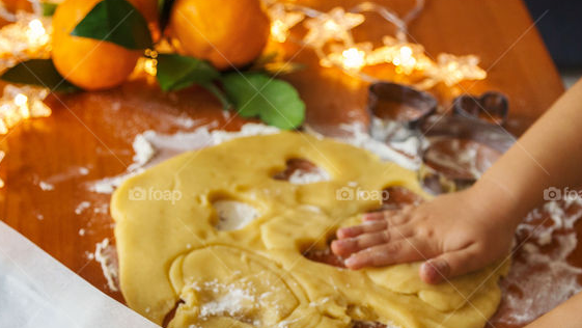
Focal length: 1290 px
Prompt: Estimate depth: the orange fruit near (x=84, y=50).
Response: 918 mm or so.

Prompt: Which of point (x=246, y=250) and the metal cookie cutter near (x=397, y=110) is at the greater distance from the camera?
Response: The metal cookie cutter near (x=397, y=110) is the farther one.

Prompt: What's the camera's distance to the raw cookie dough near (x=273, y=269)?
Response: About 839 mm from the camera.

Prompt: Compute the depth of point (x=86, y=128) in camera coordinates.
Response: Roughly 925 mm from the viewpoint.

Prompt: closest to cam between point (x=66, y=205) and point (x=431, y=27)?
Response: I'd say point (x=66, y=205).

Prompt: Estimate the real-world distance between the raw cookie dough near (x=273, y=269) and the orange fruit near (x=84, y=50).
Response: Looks like 221 mm.

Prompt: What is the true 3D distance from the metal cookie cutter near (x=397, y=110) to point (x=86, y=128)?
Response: They're about 233 mm apart.

